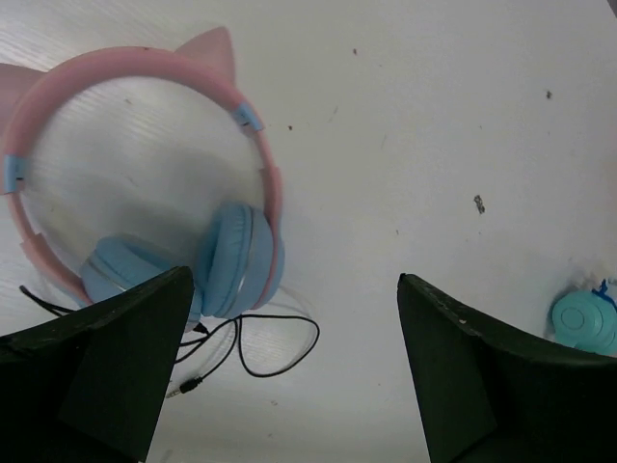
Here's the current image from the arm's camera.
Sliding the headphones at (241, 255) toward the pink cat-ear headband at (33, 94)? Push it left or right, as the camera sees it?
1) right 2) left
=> 2
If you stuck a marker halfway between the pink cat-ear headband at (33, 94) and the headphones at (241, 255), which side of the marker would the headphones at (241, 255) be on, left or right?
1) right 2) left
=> 1
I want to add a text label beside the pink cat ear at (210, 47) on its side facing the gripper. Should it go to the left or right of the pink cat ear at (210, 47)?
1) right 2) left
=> 1
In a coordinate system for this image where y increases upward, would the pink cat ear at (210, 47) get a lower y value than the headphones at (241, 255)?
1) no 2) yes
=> 1
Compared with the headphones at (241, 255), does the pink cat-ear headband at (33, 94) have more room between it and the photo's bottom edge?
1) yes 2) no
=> 1
